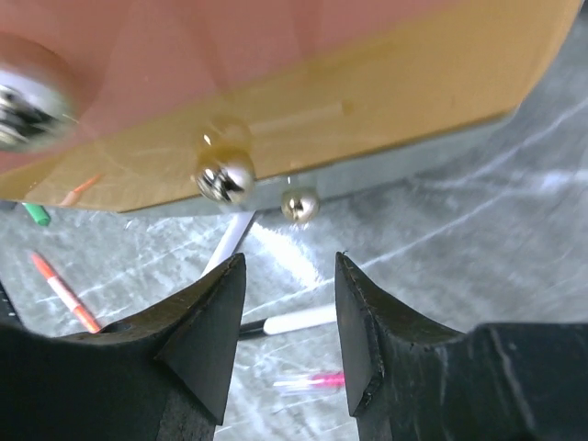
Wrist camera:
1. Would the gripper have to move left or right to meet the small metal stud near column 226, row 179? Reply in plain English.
Left, that's it.
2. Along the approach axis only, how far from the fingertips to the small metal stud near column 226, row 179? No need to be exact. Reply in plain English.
Close to 13 millimeters.
